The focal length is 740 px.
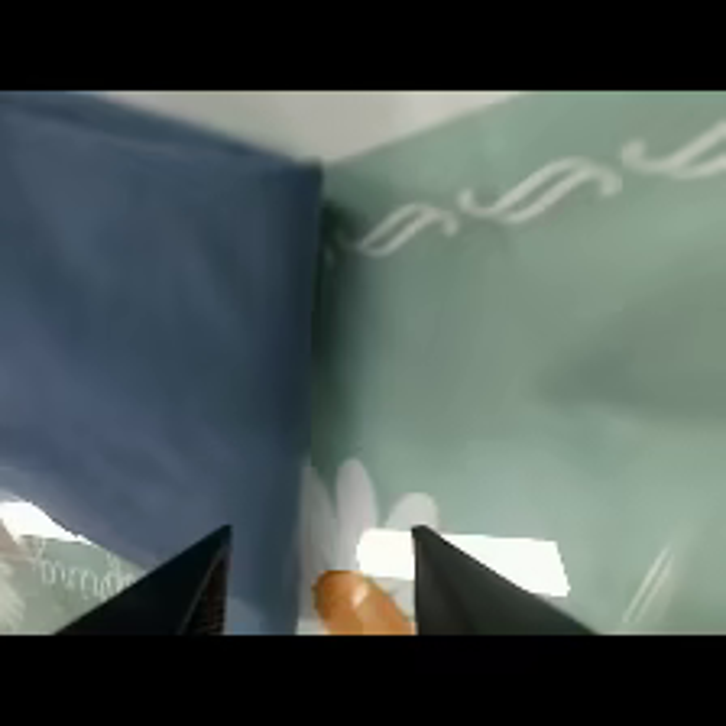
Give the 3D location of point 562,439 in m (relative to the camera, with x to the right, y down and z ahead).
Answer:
(0.059, 0.009, 0.177)

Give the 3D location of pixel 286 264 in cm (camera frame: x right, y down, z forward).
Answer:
(-0.8, -3.8, 20.3)

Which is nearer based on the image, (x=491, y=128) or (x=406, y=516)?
(x=491, y=128)

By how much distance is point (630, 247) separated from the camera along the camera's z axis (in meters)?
0.149

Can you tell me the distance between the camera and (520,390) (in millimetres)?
179

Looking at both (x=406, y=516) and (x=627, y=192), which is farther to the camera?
(x=406, y=516)

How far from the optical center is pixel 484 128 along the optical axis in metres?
0.158

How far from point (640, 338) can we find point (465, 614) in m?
0.068

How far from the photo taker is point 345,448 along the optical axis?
22.6 cm

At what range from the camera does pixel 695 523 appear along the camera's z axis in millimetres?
164

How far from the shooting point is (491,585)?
0.505 ft

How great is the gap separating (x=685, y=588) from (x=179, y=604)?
115mm

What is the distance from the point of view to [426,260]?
0.592 feet

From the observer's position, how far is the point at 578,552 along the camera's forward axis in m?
0.187

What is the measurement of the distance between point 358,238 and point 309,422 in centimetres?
6.4

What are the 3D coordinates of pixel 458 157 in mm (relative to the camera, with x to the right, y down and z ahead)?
(32, -55, 165)

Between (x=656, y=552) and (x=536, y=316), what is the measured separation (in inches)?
2.45

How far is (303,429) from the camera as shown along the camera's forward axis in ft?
0.760

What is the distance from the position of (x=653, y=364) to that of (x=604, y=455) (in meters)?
0.026

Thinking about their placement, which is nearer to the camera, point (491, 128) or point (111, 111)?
point (491, 128)

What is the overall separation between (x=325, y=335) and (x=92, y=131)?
4.00 inches
